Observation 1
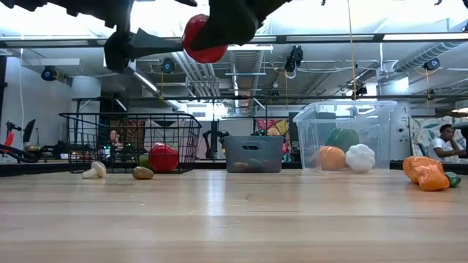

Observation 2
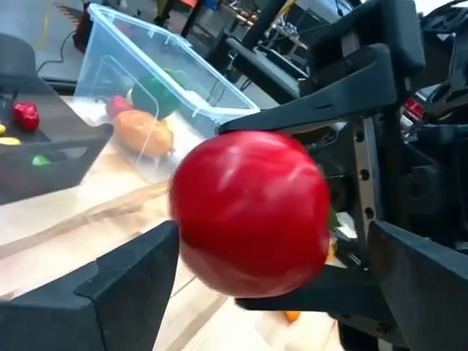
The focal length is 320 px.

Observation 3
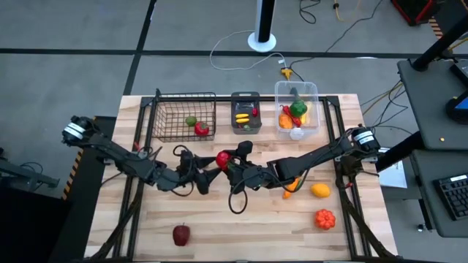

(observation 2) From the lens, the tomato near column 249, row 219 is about 10.0 centimeters away.
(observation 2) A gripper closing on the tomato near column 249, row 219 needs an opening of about 5.6 centimeters.
